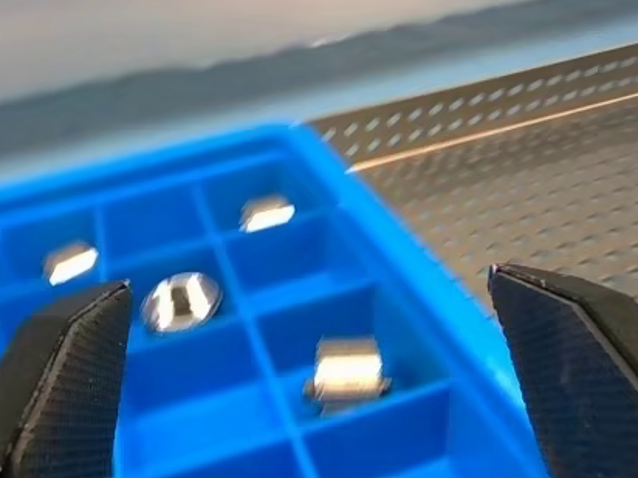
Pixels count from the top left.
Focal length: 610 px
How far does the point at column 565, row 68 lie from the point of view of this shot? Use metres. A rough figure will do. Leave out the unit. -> 0.44
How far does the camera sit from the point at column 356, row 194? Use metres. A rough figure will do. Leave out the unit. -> 0.25
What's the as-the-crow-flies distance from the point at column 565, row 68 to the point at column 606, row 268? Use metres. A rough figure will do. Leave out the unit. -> 0.20
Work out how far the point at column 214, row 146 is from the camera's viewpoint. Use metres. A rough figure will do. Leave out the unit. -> 0.30
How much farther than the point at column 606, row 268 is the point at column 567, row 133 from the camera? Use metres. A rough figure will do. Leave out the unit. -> 0.11
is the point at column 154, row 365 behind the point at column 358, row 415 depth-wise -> yep
